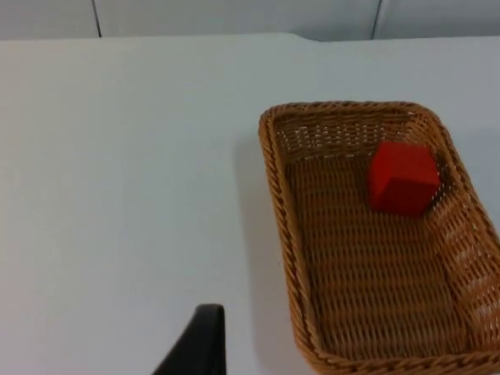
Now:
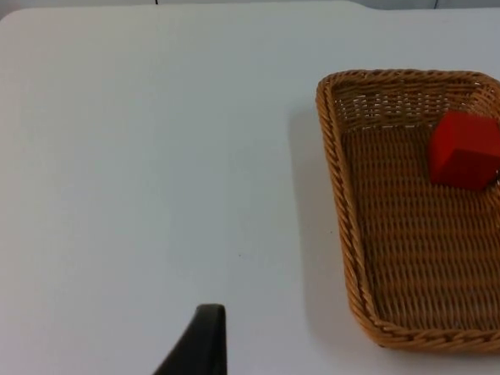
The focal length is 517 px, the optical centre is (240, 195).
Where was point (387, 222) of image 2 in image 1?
[331, 251]
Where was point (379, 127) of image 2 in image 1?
[321, 157]
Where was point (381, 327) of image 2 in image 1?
[326, 359]
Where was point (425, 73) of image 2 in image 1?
[362, 104]
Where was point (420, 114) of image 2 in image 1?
[359, 144]
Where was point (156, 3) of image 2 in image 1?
[100, 36]
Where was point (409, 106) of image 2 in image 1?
[348, 136]
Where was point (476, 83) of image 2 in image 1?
[410, 112]
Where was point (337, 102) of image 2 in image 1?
[279, 133]
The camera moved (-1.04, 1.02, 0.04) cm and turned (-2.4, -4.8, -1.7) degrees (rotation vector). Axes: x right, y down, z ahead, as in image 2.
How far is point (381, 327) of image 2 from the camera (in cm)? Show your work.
In image 1: (326, 359)
Lens distortion: small
Corrected for the turn = (326, 359) rotated by (2.4, 4.8, 1.7) degrees = (365, 341)
Parallax in x = 365 - 381 = -16 px
Pixels from centre = 365 - 240 = 125 px
Depth = (focal length * move right - pixels from centre * move ahead) / parallax = (517 * (-1.04) - 125 * 0.04) / (-16) = (-537.68 - 5) / (-16) = -542.68 / (-16) = 33.9 cm
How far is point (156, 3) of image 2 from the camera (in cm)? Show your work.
In image 1: (100, 36)
Lens distortion: small
Corrected for the turn = (100, 36) rotated by (2.4, 4.8, 1.7) degrees = (149, 12)
Parallax in y = 12 - 3 = 9 px, too small to triangulate
Estimated depth ≈ 72.1 cm
